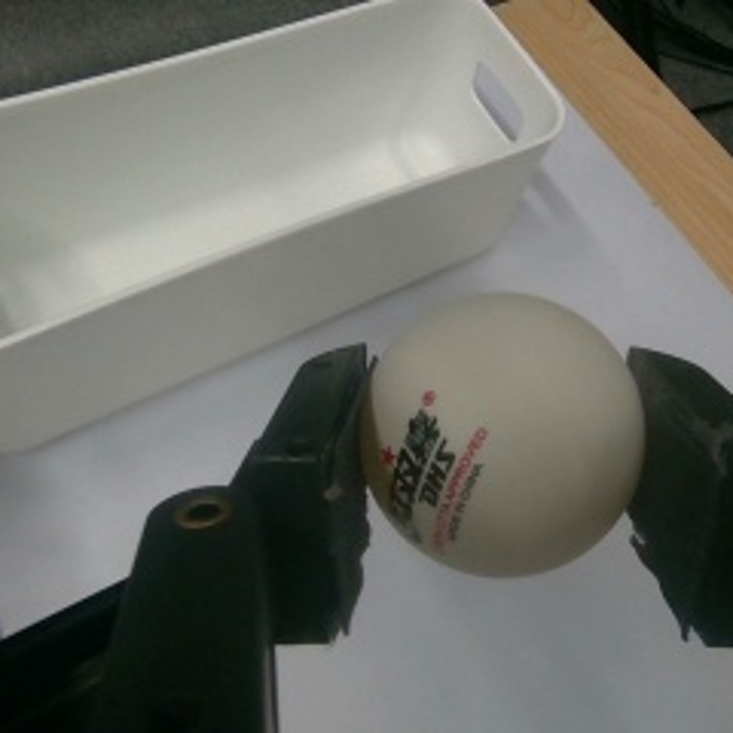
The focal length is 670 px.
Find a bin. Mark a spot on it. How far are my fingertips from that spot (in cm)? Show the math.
Where the fingertips would meet: at (482, 404), depth ≈ 11.2 cm
Bin: at (166, 322), depth ≈ 24.4 cm
Forward = object depth - fingertip depth = 24.4 - 11.2 = 13.2 cm
Right of the fingertips ≈ -10.5 cm
Down from the fingertips ≈ -2.2 cm
Distance = √(forward² + right² + down²) = √(13.2² + (-10.5)² + (-2.2)²) = 17.0 cm
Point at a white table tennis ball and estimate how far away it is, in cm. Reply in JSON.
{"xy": [502, 438], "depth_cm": 8.0}
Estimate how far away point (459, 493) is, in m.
0.08
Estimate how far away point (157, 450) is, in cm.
29.2
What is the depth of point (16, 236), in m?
0.29
